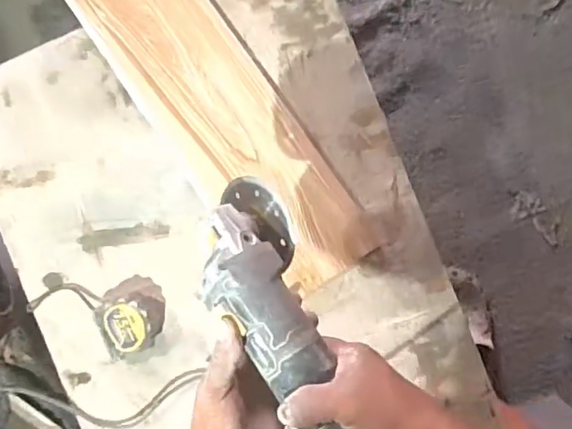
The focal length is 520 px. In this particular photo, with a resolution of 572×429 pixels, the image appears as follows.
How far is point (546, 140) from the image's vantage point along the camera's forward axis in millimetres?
1134

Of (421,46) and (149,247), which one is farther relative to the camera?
(421,46)

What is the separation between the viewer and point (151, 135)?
0.75m

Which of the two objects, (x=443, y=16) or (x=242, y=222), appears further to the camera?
(x=443, y=16)

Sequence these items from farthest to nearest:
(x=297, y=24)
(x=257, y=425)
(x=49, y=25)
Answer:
(x=49, y=25)
(x=297, y=24)
(x=257, y=425)

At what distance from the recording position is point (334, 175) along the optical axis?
741mm

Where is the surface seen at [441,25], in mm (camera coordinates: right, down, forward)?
(324, -398, 1100)

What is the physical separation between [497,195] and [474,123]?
0.16 metres

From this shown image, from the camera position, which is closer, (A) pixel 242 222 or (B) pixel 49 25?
(A) pixel 242 222

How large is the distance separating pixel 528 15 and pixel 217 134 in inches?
30.37

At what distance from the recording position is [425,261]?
0.75 metres

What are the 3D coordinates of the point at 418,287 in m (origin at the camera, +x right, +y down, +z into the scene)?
(0.187, 0.103, 0.754)

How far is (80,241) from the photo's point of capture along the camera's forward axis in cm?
76.3

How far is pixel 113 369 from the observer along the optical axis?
796 millimetres

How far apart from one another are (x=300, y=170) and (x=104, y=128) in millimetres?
294

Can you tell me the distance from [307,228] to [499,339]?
2.009 feet

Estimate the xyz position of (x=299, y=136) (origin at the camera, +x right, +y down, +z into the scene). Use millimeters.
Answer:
(18, -111, 735)

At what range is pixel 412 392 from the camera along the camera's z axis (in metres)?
0.41

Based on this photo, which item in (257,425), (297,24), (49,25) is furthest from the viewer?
(49,25)

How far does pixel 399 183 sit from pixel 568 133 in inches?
24.25

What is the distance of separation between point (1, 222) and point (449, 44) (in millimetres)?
919

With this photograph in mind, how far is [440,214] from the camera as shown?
44.29 inches

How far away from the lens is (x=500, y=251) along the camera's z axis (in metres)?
1.12
